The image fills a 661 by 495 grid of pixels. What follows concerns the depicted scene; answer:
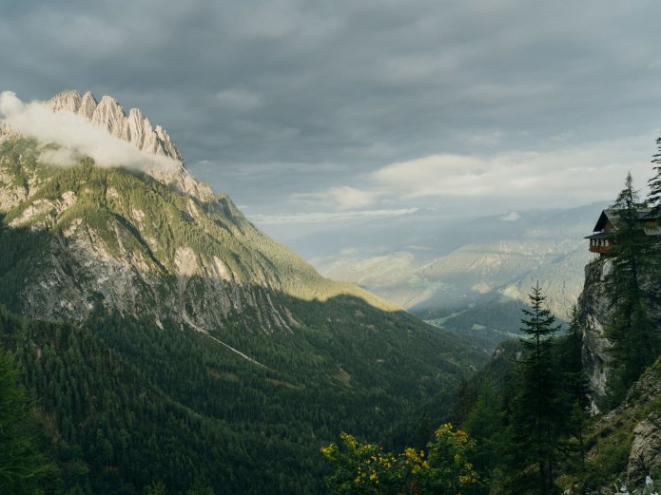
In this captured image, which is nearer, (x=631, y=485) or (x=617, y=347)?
(x=631, y=485)

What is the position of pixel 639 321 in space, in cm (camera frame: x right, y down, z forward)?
(3519, 843, 4529)

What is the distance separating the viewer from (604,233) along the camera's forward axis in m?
76.1

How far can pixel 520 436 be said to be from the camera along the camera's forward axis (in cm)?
2677

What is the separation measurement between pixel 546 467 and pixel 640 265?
3199 cm

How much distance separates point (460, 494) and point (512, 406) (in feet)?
25.5

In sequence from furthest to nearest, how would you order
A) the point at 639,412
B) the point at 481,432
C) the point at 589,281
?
the point at 589,281, the point at 481,432, the point at 639,412

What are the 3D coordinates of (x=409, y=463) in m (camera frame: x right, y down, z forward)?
(4.88, 13.33, 24.56)

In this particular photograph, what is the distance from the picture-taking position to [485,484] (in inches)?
1203

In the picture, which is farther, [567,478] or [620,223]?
[620,223]

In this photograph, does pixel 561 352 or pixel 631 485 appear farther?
pixel 561 352

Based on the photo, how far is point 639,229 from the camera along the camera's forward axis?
159 ft

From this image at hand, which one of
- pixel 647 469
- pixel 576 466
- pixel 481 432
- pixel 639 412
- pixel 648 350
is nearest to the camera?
pixel 647 469

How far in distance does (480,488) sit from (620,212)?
37517 mm

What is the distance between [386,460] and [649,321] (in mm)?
41272

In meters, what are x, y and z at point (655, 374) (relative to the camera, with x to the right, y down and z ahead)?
(30.10, 11.78, 36.82)

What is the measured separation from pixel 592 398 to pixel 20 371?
74924 millimetres

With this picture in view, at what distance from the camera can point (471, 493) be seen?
3080 centimetres

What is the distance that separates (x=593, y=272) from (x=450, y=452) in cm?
6064

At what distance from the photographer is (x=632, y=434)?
80.0ft

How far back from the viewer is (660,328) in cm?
5036

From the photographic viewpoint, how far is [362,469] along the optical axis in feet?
78.2

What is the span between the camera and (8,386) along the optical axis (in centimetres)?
3046
